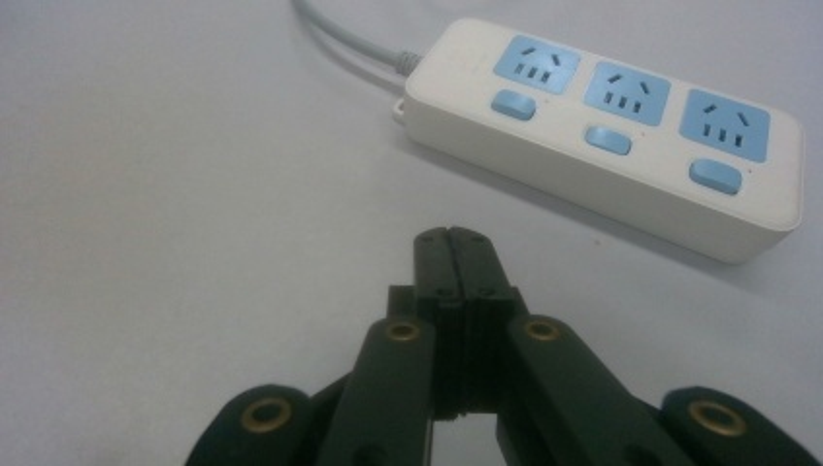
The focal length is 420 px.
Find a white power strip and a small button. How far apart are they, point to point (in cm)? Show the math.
White power strip: at (672, 156), depth ≈ 16.9 cm
Small button: at (713, 173), depth ≈ 16.1 cm
Difference across the image ≈ 1.4 cm
Depth difference = 16.9 - 16.1 = 0.8 cm
Total distance = √(difference across the image² + depth difference²) = √(1.4² + 0.8²) = 1.6 cm
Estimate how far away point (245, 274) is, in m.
0.173
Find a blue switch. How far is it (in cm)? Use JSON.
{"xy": [604, 138], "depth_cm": 17.3}
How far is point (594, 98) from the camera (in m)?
0.186
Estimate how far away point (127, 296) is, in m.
0.167
